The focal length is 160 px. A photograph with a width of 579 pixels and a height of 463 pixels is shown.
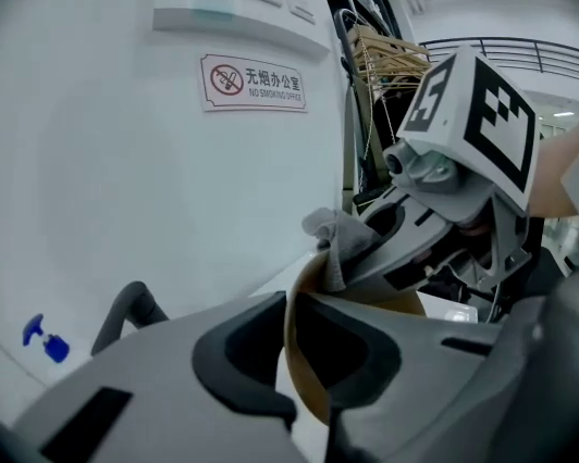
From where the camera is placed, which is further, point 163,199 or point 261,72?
point 261,72

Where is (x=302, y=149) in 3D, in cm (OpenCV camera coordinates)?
(3.1, -20.2, 37.2)

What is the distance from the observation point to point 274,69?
0.262 meters

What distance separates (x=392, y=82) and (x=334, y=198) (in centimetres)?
86.7

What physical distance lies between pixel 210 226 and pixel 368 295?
26.5 cm

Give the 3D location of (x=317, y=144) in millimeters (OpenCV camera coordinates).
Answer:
(76, -237, 402)

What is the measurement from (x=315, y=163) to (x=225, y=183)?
9.83 inches

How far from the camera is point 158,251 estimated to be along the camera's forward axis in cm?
22.5

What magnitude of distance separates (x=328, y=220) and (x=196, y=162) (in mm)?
239

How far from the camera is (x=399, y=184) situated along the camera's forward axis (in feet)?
0.385

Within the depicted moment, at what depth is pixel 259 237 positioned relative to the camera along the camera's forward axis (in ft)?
1.149

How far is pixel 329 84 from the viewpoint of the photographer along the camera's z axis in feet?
1.196

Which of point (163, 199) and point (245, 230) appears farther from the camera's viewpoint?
point (245, 230)

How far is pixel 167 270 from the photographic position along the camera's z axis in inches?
9.41

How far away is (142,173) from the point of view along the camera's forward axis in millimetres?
183

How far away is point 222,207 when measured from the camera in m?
0.283

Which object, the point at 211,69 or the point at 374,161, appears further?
the point at 374,161
